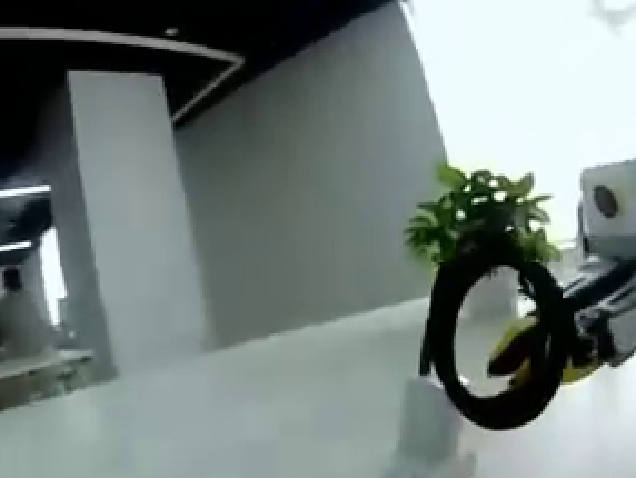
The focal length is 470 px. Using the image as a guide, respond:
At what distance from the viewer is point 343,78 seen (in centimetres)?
285.8

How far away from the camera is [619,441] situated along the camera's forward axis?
0.273 metres

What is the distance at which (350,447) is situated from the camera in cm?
35.8

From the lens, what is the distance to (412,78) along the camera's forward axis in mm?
2603

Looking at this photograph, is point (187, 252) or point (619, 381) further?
point (187, 252)

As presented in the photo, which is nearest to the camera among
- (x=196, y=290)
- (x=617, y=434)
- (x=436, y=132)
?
(x=617, y=434)

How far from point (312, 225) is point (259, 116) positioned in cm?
90.2

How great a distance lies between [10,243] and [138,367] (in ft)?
8.364

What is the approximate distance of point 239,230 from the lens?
3.401 meters

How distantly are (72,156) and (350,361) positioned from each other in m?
2.751

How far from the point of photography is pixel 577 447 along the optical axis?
0.920 ft

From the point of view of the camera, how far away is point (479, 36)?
2.367 metres

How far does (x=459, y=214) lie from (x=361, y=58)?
2.014m

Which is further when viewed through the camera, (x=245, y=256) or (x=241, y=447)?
(x=245, y=256)

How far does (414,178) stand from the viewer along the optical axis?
2616 millimetres

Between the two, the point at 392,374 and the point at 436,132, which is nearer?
the point at 392,374

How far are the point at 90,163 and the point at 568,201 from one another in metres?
2.783

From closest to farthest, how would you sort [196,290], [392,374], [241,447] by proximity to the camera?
[241,447] → [392,374] → [196,290]

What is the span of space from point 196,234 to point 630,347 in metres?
3.630

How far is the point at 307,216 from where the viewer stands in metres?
3.042

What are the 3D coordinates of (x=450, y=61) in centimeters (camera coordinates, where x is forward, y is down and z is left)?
(251.0, -105.1, -78.6)

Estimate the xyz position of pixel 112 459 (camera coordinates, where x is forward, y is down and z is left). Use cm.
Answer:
(39.9, 21.8, 20.5)

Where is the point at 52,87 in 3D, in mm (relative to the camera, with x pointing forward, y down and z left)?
(2925, -1224, 1840)
